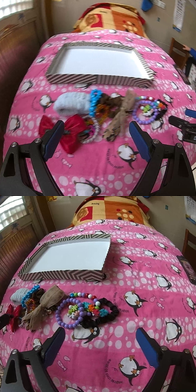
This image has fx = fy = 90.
Which of the point at 161,362 or the black scrunchie seen at 113,312 is the shorter distance from the camera?
Answer:
point at 161,362
Tell me by how much the striped box seen at 62,274 is farther from the camera than the point at 134,370. [millimeters] Just the number.
Answer:
111
i need the depth for the brown bow seen at 48,301
[millimeters] Just the number.
Answer:
173
